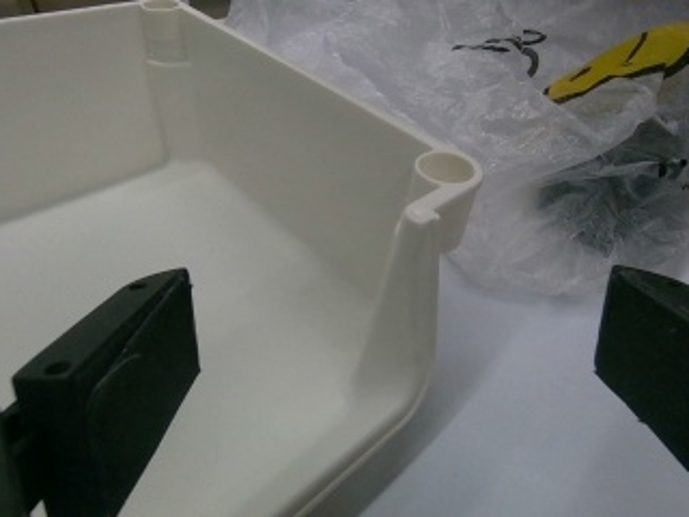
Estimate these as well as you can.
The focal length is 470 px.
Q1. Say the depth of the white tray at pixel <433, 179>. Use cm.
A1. 13.1 centimeters

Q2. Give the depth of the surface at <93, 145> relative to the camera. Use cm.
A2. 23.0 centimeters

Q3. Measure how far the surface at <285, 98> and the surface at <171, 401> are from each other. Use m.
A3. 0.134 meters

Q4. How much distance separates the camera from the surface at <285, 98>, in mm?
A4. 182 millimeters

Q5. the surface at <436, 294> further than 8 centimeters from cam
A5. yes

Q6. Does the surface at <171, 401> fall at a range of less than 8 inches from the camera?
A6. yes

